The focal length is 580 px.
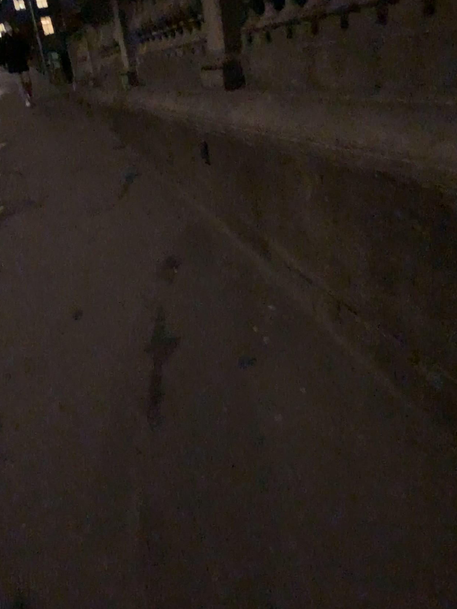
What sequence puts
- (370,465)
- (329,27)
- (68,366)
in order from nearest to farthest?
(370,465), (329,27), (68,366)

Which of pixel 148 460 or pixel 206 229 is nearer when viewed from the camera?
pixel 148 460

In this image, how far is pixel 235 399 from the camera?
2.11 m

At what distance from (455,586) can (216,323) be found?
1496 millimetres

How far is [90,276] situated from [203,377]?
136 cm

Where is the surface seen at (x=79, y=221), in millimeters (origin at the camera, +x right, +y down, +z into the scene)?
(-1082, -602, 4227)

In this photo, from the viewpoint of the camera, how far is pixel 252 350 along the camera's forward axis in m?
2.38

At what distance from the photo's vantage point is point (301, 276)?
2.56 metres

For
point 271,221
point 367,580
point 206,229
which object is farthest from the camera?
point 206,229

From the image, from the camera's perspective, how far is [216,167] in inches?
133

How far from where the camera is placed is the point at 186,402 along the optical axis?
2.14 meters

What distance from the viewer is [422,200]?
1.58m

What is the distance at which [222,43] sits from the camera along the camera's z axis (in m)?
3.25

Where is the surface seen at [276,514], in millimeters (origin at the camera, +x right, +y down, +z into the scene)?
(137, 591, 1650)

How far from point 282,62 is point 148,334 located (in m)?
1.39

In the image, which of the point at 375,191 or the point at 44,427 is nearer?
the point at 375,191

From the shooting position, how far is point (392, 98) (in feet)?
5.97

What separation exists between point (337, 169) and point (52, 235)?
8.66 ft

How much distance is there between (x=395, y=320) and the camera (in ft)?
6.24

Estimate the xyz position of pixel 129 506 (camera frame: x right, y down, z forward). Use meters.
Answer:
(-0.30, 0.60, 1.75)

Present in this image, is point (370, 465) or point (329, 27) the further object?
point (329, 27)

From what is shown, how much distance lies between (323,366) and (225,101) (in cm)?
176

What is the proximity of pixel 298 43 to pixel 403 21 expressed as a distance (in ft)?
2.41
